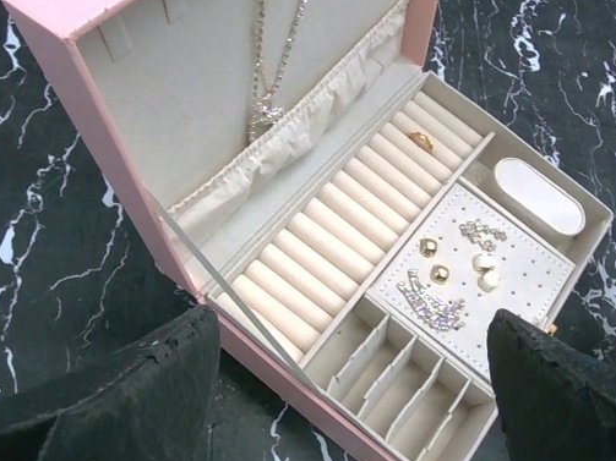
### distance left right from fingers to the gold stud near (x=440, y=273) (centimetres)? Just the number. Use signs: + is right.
+5.1

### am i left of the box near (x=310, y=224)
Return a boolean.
False

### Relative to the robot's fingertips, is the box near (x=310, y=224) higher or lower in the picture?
Higher

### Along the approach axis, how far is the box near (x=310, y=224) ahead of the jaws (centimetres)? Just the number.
14.3

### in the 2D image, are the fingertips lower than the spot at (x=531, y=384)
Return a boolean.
False

